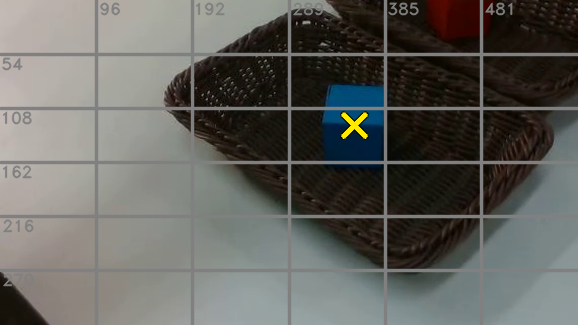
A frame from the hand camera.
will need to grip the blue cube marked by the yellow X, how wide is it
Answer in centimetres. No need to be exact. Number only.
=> 5
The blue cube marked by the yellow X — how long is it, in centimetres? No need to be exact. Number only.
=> 7
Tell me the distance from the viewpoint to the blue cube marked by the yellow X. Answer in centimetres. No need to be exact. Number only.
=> 50
